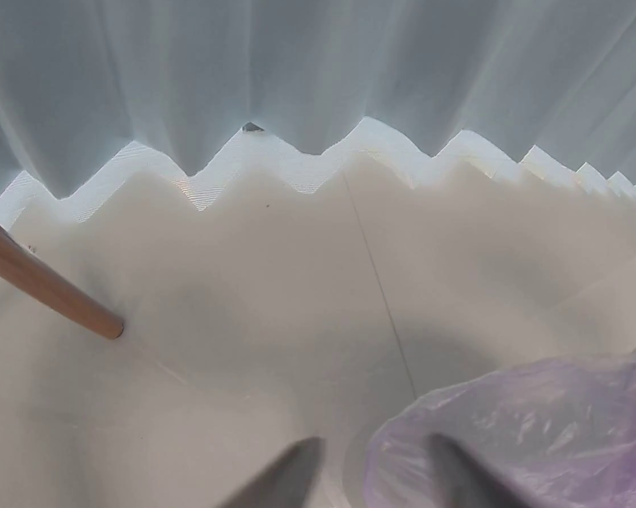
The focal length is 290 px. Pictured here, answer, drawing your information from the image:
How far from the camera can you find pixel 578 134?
47.7cm

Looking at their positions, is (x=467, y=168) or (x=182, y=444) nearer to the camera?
(x=182, y=444)

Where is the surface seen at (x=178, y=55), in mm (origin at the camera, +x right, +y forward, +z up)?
(-149, 270, 206)

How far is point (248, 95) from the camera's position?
40.3 centimetres

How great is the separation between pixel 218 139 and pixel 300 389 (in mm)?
343

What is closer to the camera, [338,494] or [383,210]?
[338,494]

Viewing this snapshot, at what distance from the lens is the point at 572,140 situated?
49.5cm

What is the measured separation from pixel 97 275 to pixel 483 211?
593mm

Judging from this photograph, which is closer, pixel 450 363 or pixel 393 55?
pixel 450 363

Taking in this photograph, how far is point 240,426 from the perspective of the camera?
267 mm

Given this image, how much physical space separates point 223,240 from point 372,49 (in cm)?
32.0

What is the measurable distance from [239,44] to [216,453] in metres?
0.46

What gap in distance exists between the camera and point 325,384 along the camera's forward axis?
295mm

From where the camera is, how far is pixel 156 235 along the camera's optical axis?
0.38 m

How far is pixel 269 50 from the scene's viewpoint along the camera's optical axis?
0.34m

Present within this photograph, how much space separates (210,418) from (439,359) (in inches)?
10.46

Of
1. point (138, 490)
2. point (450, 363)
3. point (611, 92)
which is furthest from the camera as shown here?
point (611, 92)

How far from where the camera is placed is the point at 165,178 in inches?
17.33

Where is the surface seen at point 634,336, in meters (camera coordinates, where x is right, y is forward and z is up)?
(0.601, 0.349, -0.143)

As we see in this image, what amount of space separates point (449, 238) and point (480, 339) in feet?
0.53

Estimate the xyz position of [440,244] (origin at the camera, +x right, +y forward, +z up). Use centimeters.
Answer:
(18.0, 41.2, 1.7)

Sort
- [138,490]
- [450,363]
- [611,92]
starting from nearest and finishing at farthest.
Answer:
[138,490], [450,363], [611,92]

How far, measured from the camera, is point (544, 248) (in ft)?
1.44
